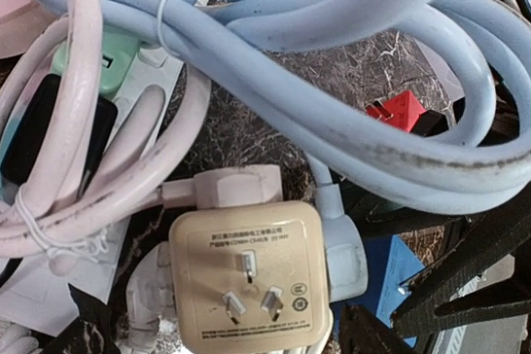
To get the white power strip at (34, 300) out of the picture by the longest sideways route, do I slide it right or left? Answer in JSON.

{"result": "right"}

Is there more horizontal room between the white power strip and the left edge of the photo than between it and the right edge? Answer in JSON.

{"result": "no"}

